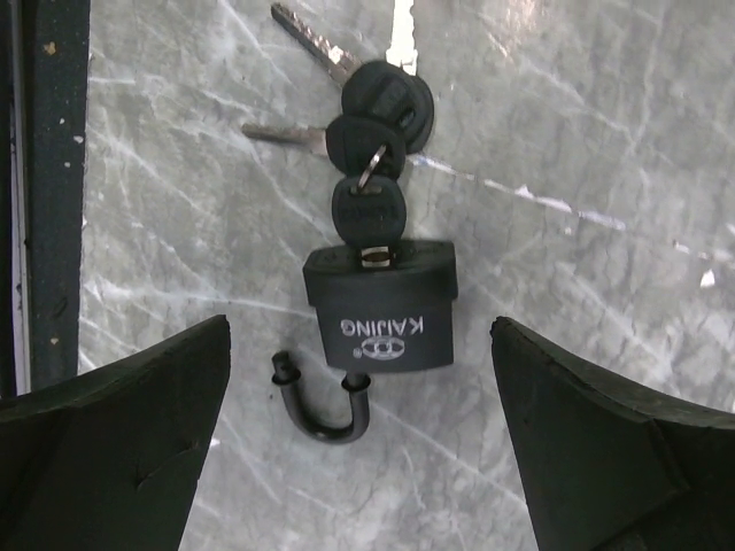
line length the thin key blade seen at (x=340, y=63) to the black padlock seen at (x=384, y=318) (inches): 4
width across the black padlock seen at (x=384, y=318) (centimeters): 5
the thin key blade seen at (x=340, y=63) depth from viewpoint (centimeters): 15
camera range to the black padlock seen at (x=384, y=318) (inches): 7
